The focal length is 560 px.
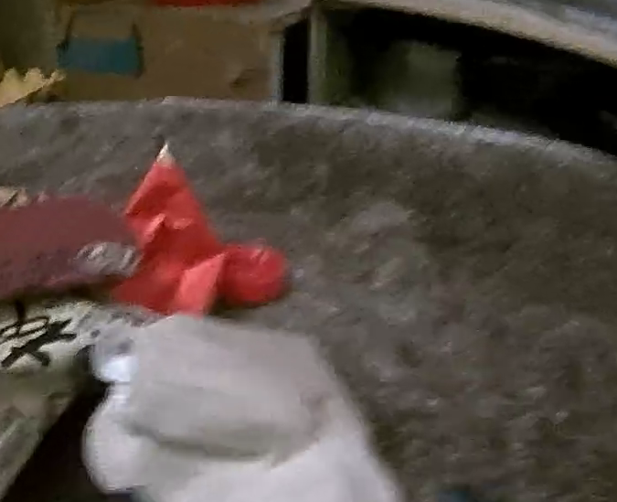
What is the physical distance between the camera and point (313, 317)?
22.0 cm

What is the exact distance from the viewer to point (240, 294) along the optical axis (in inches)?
8.75

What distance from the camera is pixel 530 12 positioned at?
26.24 inches

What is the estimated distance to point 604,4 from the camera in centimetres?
62.4

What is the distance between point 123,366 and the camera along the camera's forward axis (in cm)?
12.2

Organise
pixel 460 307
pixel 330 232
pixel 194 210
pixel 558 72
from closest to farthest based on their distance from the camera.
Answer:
pixel 194 210
pixel 460 307
pixel 330 232
pixel 558 72

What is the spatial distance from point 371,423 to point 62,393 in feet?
0.324

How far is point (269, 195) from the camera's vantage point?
298 millimetres

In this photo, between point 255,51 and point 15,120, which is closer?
point 15,120

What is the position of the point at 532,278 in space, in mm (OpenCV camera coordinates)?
(105, 10, 249)

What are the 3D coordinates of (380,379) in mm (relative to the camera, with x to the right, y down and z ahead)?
(26, 45, 194)

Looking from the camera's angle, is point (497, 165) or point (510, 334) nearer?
point (510, 334)

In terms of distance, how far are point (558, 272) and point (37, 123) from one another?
348mm

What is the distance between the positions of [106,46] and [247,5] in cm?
19.9

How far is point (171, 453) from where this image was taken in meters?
0.117

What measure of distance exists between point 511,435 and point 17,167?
31.5cm

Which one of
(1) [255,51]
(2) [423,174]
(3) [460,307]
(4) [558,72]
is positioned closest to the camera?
(3) [460,307]

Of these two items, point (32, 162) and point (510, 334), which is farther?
point (32, 162)

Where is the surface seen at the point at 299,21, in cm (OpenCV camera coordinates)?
(-1.0, -30.3, 69.8)

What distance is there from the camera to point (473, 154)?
0.353 m

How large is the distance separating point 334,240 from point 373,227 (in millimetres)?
24

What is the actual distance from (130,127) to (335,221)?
16.4 cm

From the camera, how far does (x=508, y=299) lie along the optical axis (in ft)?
0.771
